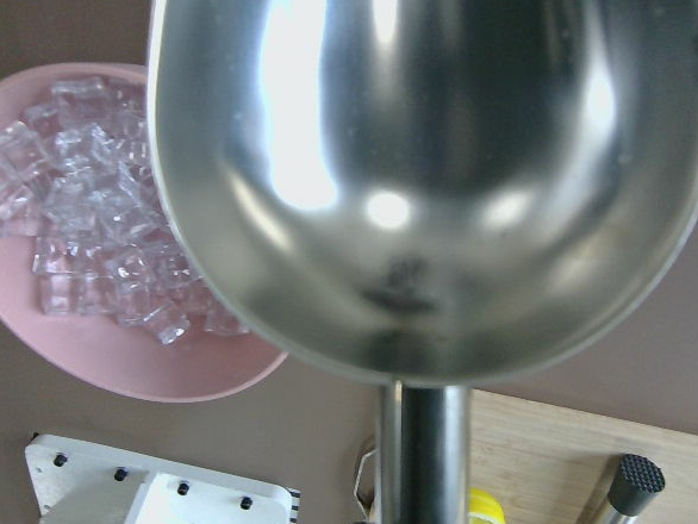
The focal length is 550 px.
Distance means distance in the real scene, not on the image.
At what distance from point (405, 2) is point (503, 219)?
0.04m

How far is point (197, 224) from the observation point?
0.299 feet

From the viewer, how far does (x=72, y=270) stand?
0.34m

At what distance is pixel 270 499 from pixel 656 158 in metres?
0.49

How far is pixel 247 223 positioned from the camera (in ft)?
0.31

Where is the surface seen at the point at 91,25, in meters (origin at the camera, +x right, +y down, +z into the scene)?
(-0.152, -0.140, 0.327)

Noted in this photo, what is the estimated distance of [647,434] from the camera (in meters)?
0.40

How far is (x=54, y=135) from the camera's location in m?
0.28

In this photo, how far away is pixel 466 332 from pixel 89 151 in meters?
0.26

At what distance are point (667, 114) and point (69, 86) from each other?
0.27 metres

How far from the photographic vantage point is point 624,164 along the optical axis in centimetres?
9.9

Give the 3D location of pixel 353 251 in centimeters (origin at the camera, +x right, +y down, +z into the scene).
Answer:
(0.1, -0.2, 9.8)

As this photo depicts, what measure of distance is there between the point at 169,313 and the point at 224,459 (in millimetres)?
212

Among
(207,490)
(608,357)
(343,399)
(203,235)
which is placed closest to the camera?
(203,235)

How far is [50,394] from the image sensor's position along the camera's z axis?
504mm

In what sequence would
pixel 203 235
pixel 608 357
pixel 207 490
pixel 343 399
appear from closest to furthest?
pixel 203 235
pixel 608 357
pixel 343 399
pixel 207 490

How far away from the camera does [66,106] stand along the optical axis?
11.00 inches

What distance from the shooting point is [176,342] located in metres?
0.36

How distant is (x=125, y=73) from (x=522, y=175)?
0.670ft

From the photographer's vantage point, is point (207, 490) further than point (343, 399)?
Yes

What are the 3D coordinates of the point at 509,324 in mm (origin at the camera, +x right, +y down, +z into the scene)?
(27, 10, 91)

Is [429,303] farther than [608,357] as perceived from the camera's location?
No

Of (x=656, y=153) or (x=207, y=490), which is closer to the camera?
(x=656, y=153)
